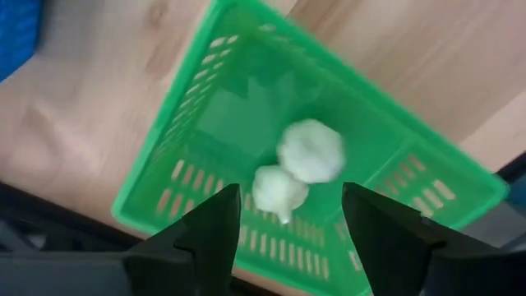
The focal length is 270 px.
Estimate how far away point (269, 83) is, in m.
0.149
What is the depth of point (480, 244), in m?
0.060
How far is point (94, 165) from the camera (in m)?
0.172
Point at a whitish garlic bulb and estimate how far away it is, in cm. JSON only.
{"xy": [280, 193], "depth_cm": 15.6}
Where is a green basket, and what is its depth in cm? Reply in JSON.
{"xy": [261, 80], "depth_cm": 14.8}
